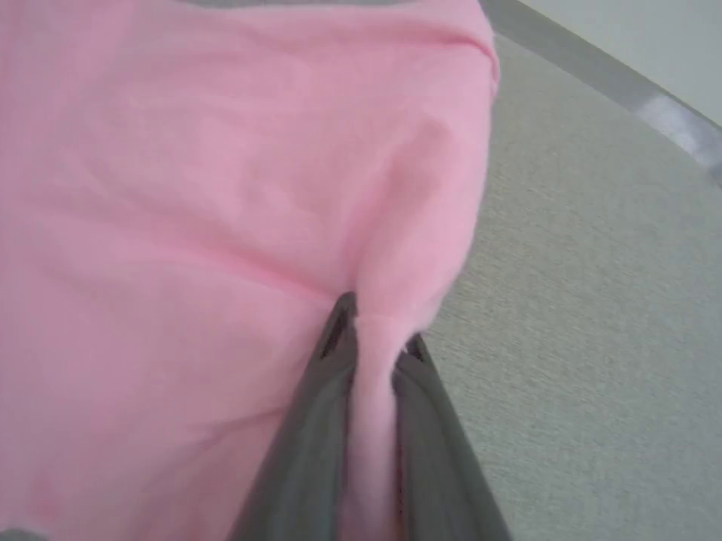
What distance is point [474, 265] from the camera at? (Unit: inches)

7.3 inches or so.

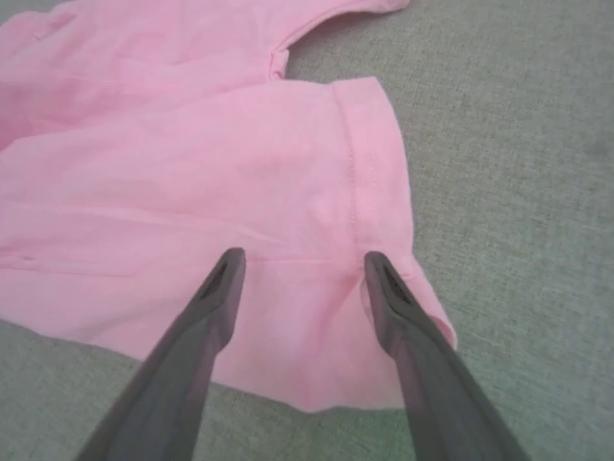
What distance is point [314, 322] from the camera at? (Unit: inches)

4.2 inches or so.

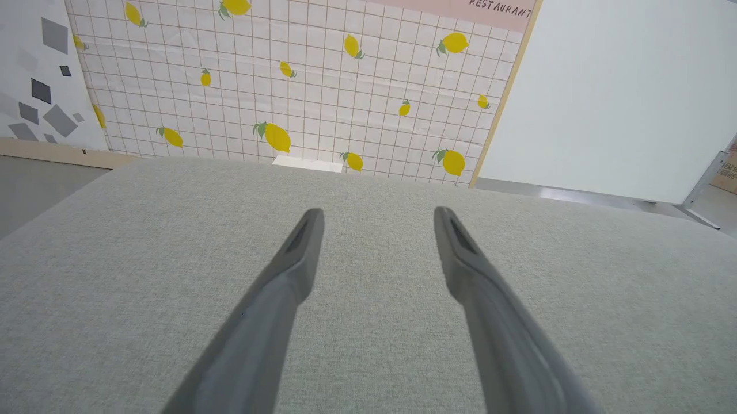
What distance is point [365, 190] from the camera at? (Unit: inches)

15.3 inches or so.

